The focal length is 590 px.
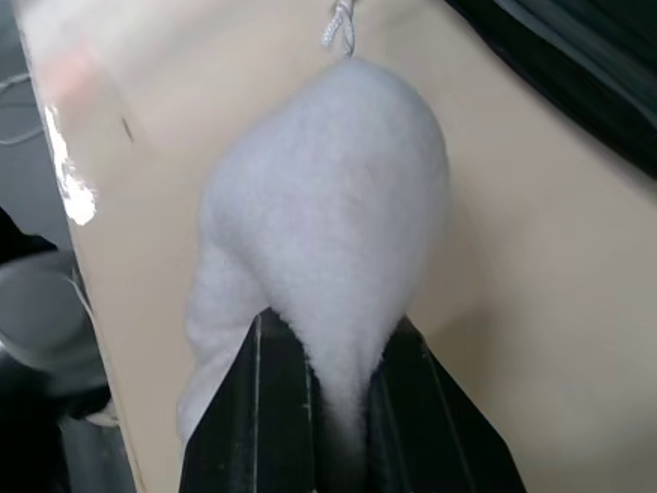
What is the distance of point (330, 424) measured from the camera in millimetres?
68

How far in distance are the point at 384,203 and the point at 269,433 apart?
33 mm

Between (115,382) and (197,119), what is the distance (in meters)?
0.095

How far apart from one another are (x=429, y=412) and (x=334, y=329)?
0.55 inches

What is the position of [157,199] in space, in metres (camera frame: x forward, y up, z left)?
(0.204, 0.017, 0.061)

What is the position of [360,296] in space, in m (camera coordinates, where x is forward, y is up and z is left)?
(0.071, -0.006, -0.004)

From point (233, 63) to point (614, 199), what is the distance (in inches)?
5.20

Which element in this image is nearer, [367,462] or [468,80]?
[367,462]

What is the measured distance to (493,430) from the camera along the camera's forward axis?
0.066 meters

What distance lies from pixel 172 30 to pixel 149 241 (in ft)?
0.286

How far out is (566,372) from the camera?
12.7 cm

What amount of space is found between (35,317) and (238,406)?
0.318 m

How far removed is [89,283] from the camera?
203mm

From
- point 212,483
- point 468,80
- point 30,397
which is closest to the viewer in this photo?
point 212,483

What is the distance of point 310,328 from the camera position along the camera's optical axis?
2.77 inches

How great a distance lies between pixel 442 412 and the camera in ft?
0.213

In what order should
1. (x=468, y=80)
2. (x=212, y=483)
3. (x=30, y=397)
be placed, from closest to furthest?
(x=212, y=483), (x=468, y=80), (x=30, y=397)

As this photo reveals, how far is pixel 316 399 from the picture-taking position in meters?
0.066

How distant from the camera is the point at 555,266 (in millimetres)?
135

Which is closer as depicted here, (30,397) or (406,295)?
(406,295)

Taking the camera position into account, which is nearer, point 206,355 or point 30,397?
point 206,355

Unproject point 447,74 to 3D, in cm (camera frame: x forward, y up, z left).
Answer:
(16.3, 4.6, -3.2)

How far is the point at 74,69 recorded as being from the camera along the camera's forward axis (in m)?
0.245
